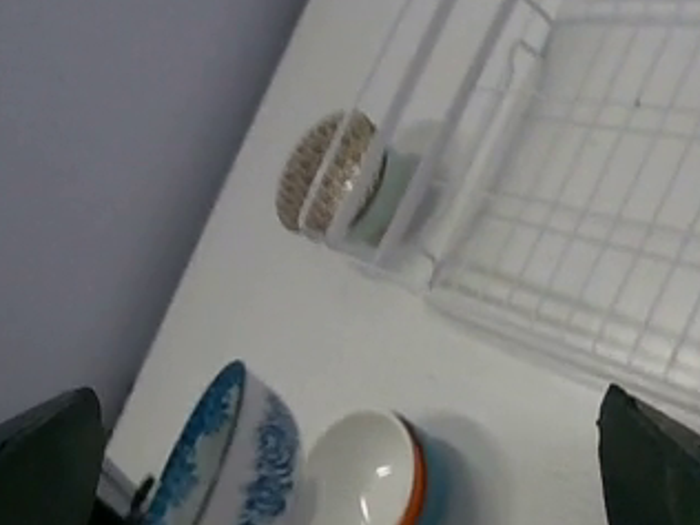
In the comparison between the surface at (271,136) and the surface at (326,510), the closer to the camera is the surface at (326,510).
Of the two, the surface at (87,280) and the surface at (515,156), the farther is the surface at (87,280).
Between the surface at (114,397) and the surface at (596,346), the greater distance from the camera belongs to the surface at (114,397).
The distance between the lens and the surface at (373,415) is 63.6 cm.
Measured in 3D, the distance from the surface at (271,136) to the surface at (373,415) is 44.9 cm.
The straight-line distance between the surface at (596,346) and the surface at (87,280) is 64.1 cm.
